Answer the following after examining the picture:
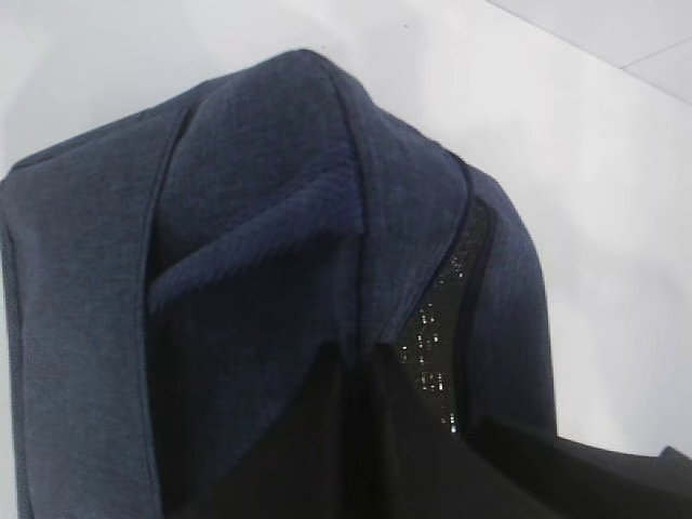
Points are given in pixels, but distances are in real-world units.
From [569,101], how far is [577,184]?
3.00 inches

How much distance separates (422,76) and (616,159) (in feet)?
0.744

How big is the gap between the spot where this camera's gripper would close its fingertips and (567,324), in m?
0.375

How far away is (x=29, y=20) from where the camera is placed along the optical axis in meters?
0.280

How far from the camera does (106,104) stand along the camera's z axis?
0.293 m

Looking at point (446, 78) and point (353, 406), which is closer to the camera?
point (353, 406)

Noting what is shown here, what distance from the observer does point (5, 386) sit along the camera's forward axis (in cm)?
25.4

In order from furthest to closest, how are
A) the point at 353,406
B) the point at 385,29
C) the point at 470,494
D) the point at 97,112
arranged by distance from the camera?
the point at 385,29
the point at 97,112
the point at 353,406
the point at 470,494

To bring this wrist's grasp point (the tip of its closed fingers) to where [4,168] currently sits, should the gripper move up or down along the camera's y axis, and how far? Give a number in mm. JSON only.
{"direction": "up", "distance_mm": 72}

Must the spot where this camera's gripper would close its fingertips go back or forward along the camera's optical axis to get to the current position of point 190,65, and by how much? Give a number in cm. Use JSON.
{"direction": "forward", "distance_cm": 19.8}

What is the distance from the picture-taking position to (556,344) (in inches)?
17.21

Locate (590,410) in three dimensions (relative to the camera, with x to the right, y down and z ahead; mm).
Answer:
(203, 140, 447)

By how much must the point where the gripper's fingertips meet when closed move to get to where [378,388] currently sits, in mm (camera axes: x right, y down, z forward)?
(3, -9, -25)

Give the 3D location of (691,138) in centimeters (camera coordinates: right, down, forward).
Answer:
(36.7, -11.0, 57.1)

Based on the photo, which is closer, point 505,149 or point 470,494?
point 470,494

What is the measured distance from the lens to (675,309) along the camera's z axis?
1.709 ft

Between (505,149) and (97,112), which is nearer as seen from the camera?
(97,112)

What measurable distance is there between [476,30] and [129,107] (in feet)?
0.930

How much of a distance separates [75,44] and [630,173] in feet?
1.561

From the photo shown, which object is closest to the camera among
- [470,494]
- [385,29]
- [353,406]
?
[470,494]

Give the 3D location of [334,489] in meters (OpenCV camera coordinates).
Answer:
(-0.001, 0.031, 0.067)

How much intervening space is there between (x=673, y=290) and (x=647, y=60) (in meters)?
0.223

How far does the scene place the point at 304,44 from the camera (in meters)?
0.358

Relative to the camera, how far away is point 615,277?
0.483 m

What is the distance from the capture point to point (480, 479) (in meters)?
0.069

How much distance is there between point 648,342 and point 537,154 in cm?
20.7

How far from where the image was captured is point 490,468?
7.2cm
